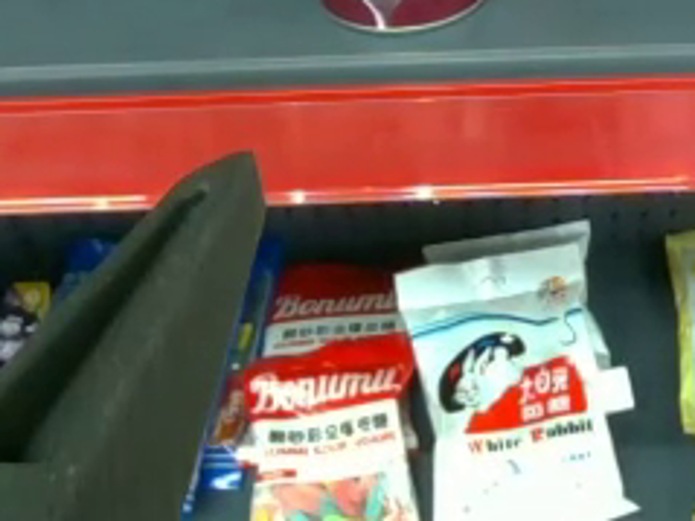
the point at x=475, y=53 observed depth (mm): 324
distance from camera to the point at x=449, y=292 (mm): 723
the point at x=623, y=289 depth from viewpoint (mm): 763
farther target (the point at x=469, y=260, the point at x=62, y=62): point at x=469, y=260
